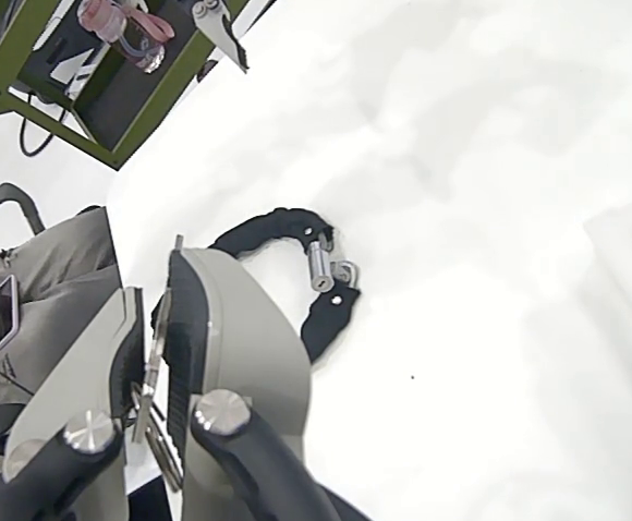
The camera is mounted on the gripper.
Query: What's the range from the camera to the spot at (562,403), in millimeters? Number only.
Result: 366
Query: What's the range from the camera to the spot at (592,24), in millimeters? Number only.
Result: 453
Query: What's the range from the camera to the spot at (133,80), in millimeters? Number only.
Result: 1224
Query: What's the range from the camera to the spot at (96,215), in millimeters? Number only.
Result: 939
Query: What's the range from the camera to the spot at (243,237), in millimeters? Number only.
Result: 546
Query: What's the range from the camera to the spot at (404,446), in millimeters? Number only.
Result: 403
